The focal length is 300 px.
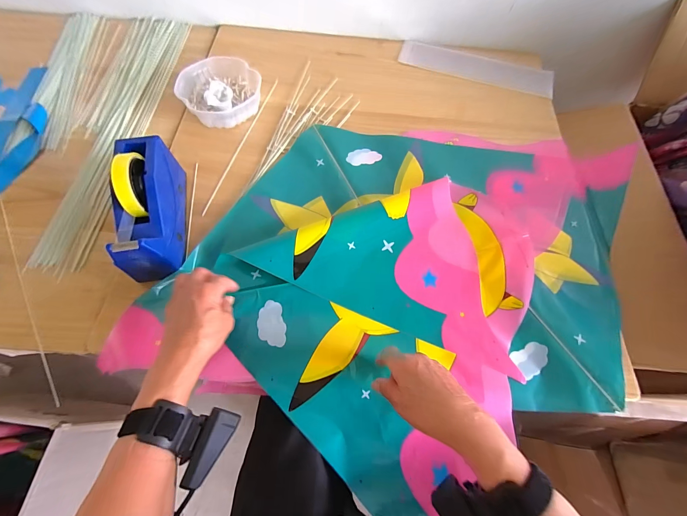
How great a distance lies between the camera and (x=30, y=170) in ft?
1.820

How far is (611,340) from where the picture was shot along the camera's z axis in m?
0.447

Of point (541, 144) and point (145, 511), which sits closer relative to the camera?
point (145, 511)

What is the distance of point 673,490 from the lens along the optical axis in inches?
19.26

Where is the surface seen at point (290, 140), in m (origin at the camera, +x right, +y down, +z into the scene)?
(-0.103, -0.229, 0.592)

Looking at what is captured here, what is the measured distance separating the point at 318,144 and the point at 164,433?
500 millimetres

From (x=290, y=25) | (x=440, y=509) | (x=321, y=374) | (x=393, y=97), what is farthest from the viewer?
(x=290, y=25)

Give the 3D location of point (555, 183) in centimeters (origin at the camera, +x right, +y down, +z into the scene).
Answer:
(40.3, -14.1, 57.9)

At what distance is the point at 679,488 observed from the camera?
481 millimetres

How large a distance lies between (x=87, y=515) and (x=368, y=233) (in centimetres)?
42.3

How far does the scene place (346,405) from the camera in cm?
40.4

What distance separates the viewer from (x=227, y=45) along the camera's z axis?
704 millimetres

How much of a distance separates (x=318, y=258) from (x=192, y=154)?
0.330m

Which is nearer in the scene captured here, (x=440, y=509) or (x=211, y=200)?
(x=440, y=509)

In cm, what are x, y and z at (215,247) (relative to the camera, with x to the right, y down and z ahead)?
(-20.3, -1.7, 48.1)

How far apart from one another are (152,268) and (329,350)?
27.5cm

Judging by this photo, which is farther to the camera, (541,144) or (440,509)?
(541,144)

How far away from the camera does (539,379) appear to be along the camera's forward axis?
42.1 centimetres

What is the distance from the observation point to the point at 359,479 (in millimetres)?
386

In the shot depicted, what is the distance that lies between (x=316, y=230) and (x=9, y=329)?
0.512m

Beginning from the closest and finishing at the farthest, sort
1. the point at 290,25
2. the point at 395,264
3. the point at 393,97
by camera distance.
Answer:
the point at 395,264
the point at 393,97
the point at 290,25

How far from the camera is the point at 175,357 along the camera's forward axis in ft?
1.031

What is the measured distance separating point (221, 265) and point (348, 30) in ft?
2.199
